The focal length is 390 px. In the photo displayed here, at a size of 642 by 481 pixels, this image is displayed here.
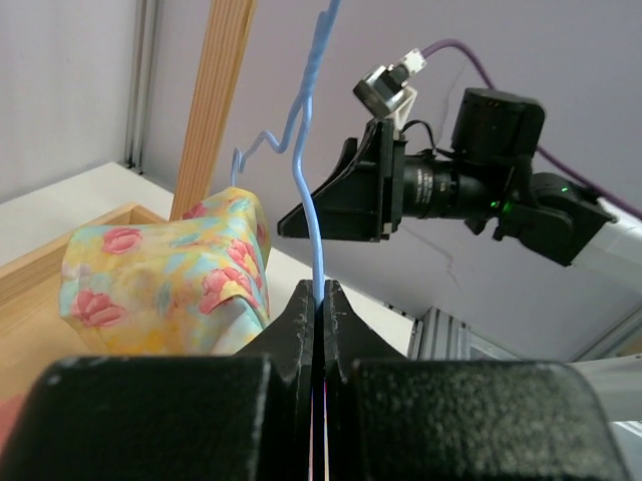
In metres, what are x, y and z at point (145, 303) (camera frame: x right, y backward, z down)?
(-0.111, -0.244, 0.041)

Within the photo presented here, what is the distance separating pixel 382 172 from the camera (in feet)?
1.057

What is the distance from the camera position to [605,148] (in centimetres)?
58.3

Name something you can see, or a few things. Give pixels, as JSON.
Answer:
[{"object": "thin light-blue wire hanger", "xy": [313, 242]}]

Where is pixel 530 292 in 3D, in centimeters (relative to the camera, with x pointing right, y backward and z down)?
(39.4, -73.2, 10.3)

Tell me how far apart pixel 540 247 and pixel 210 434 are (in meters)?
0.391

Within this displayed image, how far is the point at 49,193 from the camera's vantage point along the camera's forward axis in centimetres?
67.2

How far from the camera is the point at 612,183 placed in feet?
1.976

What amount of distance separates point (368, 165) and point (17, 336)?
0.462 m

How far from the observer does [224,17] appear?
17.10 inches

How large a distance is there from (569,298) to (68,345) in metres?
0.807

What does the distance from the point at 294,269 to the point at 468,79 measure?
44.5cm

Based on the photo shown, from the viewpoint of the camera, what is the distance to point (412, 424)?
1.18 inches

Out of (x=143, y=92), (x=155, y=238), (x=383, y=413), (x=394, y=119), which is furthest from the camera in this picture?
(x=143, y=92)

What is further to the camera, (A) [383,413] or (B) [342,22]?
(B) [342,22]

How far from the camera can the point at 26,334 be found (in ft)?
1.532

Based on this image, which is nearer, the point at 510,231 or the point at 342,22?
the point at 510,231

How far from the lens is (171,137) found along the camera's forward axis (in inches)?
32.47
